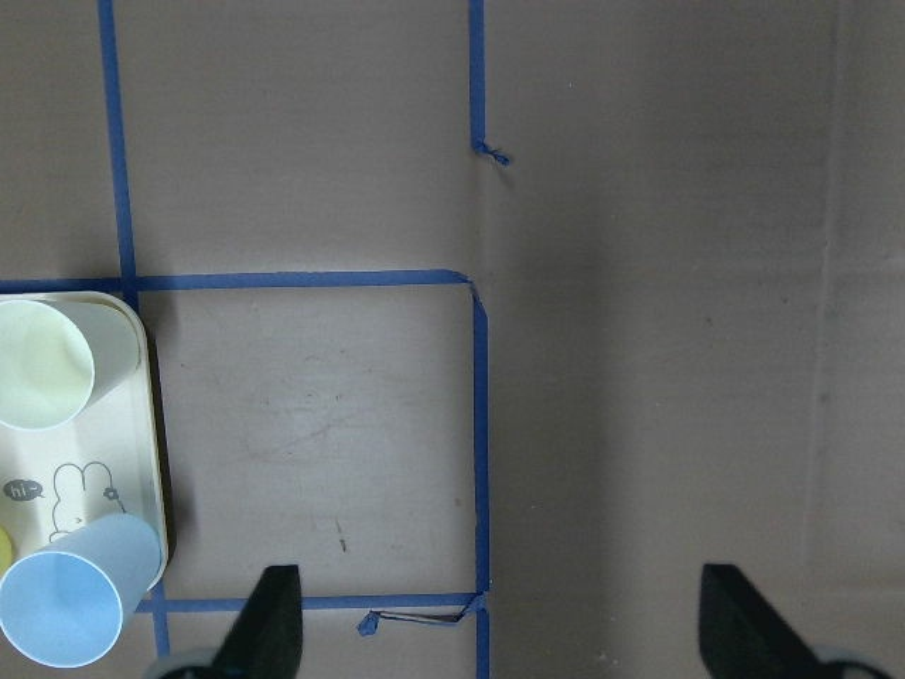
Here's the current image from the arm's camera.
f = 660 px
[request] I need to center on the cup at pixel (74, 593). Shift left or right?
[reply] left
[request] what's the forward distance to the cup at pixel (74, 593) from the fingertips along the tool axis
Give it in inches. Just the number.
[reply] 10.8
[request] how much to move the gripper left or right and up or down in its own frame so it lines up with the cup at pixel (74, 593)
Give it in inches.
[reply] 11.0 left, then 5.8 down
